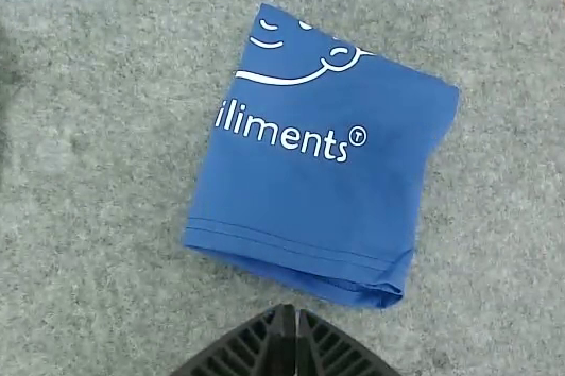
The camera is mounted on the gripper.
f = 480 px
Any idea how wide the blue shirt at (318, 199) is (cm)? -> I'd say 13.2 centimeters.
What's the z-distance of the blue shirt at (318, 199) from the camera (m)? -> It's about 0.282 meters away.
